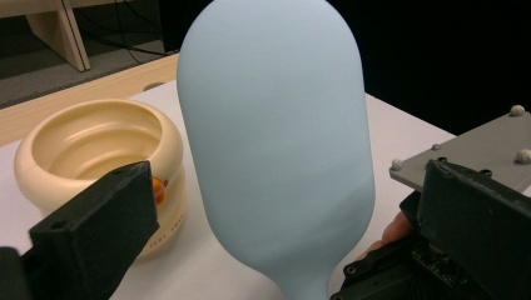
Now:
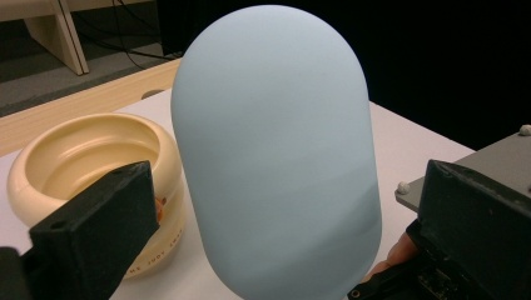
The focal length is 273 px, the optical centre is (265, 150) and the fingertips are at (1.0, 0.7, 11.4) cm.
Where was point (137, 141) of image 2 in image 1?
[139, 128]
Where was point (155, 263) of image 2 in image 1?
[157, 246]
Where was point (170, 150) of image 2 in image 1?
[172, 135]
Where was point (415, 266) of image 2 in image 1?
[409, 243]
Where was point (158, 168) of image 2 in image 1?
[159, 152]
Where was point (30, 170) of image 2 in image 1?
[37, 152]
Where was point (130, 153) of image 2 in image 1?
[133, 139]
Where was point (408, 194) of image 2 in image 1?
[402, 170]
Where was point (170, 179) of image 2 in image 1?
[172, 162]
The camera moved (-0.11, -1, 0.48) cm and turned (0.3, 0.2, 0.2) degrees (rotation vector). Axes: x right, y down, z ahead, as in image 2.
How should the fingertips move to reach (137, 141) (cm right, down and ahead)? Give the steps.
Same point in image 1: (139, 128)
Lens distortion: small
Corrected for the turn = (139, 128) rotated by (-0.3, -0.2, -0.2) degrees = (138, 130)
Shift in y = 130 - 141 = -11 px
Pixels from centre = 130 - 150 = -20 px
Depth = (focal length * move down - pixels from centre * move ahead) / shift = (273 * (-1) - (-20) * 0.48) / (-11) = (-273 - (-9.6)) / (-11) = -263.4 / (-11) = 23.9 cm
Right of the camera = (x - centre x) * depth / focal length = (137 - 265) * 23.9 / 273 = -11.2 cm
Down from the camera = (y - centre y) * depth / focal length = (141 - 150) * 23.9 / 273 = -0.8 cm
From the fingertips = (right, down, depth) - fingertips = (-11.2, -0.8, 23.9) - (1.0, 0.7, 11.4) = (-12.2, -1.5, 12.5) cm
Would closing now pinch that exact spot? no
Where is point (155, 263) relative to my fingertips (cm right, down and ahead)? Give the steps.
Same point in image 1: (157, 246)
Lens distortion: small
Corrected for the turn = (157, 246) rotated by (-0.3, -0.2, -0.2) degrees = (156, 248)
Shift in y = 248 - 263 = -15 px
Pixels from centre = 248 - 150 = 98 px
Depth = (focal length * move down - pixels from centre * move ahead) / shift = (273 * (-1) - 98 * 0.48) / (-15) = (-273 - 47.04) / (-15) = -320.04 / (-15) = 21.3 cm
Right of the camera = (x - centre x) * depth / focal length = (155 - 265) * 21.3 / 273 = -8.6 cm
Down from the camera = (y - centre y) * depth / focal length = (263 - 150) * 21.3 / 273 = 8.8 cm
From the fingertips = (right, down, depth) - fingertips = (-8.6, 8.8, 21.3) - (1.0, 0.7, 11.4) = (-9.6, 8.1, 9.9) cm
Would closing now pinch that exact spot? no
